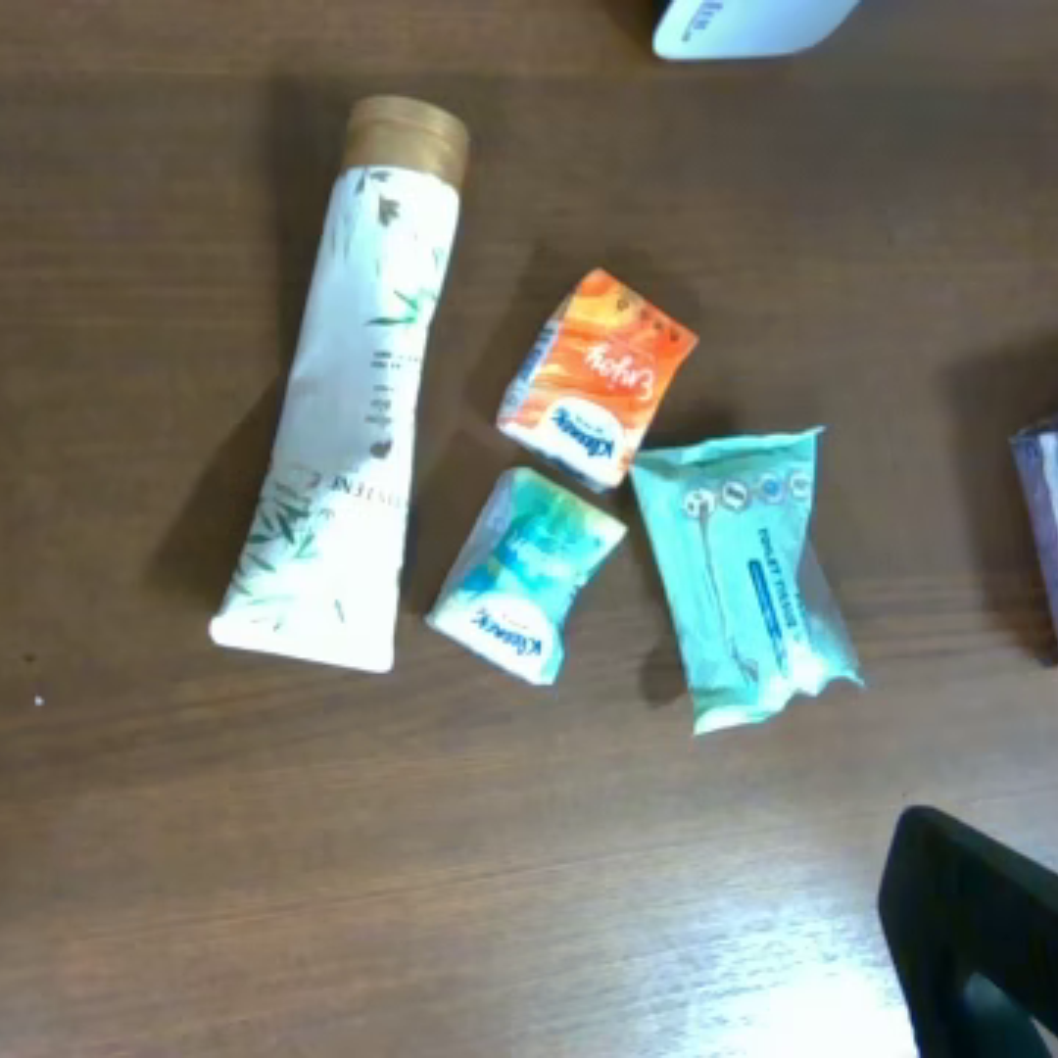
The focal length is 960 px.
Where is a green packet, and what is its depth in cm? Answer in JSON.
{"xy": [727, 489], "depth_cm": 38.5}
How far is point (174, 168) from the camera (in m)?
0.378
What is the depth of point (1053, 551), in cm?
43.6
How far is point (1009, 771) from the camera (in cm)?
44.7
